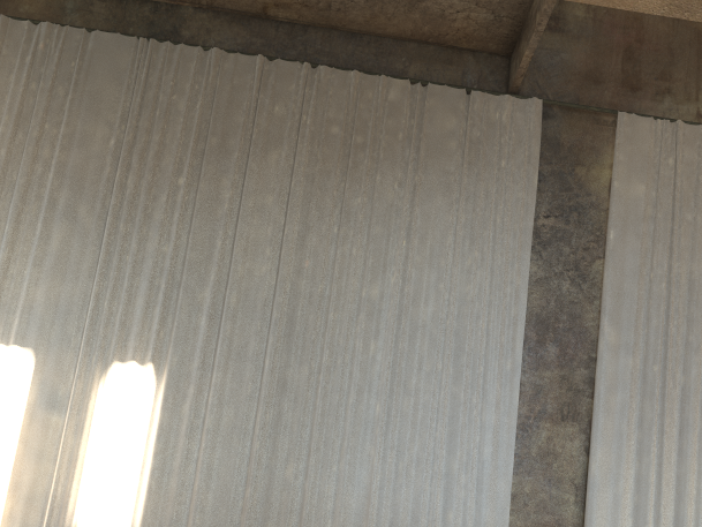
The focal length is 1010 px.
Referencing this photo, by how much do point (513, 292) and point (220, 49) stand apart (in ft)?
15.9

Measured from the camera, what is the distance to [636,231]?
42.2 ft

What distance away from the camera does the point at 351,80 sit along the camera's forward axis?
13.4m

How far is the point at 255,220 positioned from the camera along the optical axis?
12483 mm

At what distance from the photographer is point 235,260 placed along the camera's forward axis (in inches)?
481

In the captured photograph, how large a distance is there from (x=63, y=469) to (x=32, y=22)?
5.80 m

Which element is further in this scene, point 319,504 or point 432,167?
point 432,167

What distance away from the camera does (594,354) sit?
12.3 m

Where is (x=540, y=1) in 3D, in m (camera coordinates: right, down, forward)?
(2.19, -2.99, 12.41)

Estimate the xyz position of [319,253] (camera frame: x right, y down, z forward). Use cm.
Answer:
(-38, -11, 1236)

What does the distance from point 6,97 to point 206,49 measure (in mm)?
2555

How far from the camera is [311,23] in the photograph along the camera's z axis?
45.2 ft

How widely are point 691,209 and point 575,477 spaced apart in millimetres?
3819

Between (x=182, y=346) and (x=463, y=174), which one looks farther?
(x=463, y=174)

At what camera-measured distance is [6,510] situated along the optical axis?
10832 mm

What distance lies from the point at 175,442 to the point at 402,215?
154 inches

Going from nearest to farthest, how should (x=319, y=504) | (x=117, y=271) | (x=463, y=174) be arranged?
(x=319, y=504), (x=117, y=271), (x=463, y=174)

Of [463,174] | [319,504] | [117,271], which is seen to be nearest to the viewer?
[319,504]

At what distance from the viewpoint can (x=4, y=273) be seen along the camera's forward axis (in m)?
11.9

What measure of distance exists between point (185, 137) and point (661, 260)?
6.06 metres

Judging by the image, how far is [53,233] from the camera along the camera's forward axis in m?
12.2

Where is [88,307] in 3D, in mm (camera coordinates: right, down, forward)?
(-3078, 514, 11894)
